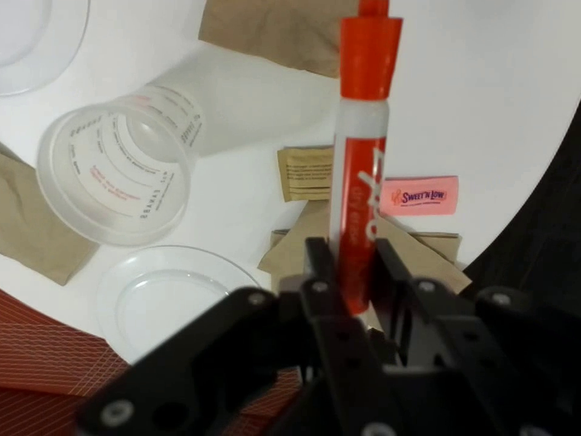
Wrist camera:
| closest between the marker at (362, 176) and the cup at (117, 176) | marker |
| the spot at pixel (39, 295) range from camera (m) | 0.46 |
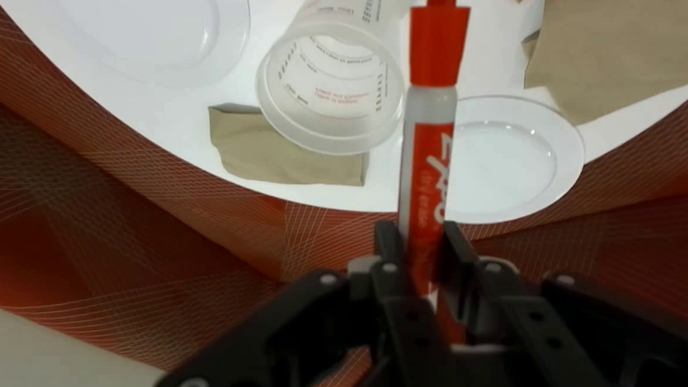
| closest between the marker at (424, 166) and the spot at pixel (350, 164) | marker at (424, 166) |
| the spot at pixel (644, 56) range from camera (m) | 0.32 |
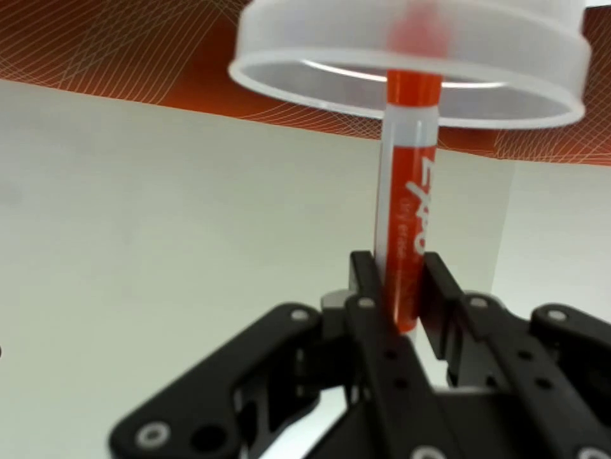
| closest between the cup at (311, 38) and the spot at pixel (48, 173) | cup at (311, 38) |
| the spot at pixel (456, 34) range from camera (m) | 0.09 |
